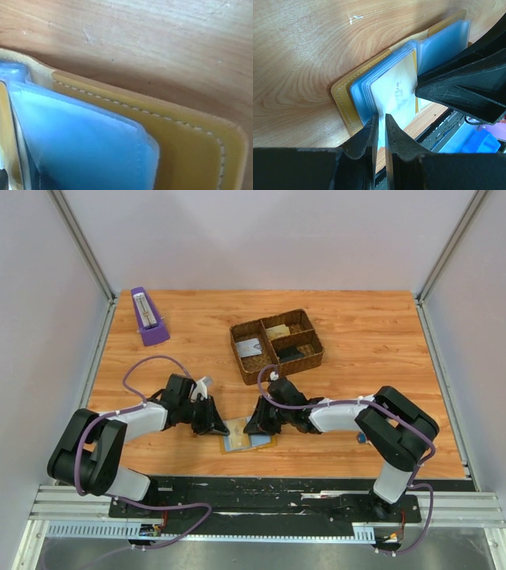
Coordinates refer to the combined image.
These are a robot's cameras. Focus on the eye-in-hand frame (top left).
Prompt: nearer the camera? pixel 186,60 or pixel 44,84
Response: pixel 186,60

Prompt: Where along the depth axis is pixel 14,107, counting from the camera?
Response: about 126 mm

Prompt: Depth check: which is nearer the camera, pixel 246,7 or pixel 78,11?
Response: pixel 246,7

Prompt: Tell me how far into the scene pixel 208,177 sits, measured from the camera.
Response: about 100 mm

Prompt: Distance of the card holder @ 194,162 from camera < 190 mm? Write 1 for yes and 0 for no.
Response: 1

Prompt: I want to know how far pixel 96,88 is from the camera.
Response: about 112 mm

